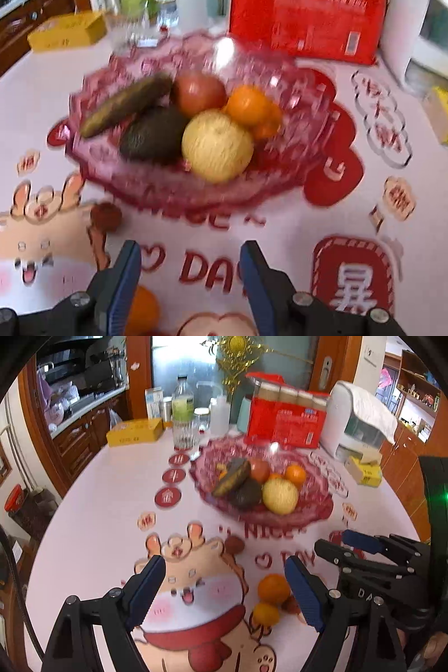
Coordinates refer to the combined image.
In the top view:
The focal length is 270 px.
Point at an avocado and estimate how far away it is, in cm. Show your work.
Location: (152, 137)
Opposite edges: (146, 161), (161, 104)
Apparent size = √((161 − 146)² + (161 − 104)²) = 59 px
Actual size ≈ 5.9 cm
Depth = focal length × actual size ÷ apparent size = 270 × 5.9 ÷ 59 = 27.0 cm
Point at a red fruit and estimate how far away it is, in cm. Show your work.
Location: (201, 93)
Opposite edges: (176, 97), (223, 84)
Apparent size = √((223 − 176)² + (97 − 84)²) = 49 px
Actual size ≈ 5.5 cm
Depth = focal length × actual size ÷ apparent size = 270 × 5.5 ÷ 49 = 30.3 cm
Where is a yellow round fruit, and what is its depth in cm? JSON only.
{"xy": [218, 146], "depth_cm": 22.5}
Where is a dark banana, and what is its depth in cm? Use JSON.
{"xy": [123, 104], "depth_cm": 23.0}
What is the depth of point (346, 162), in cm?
28.4
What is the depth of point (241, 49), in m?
0.327
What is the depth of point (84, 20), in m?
0.482
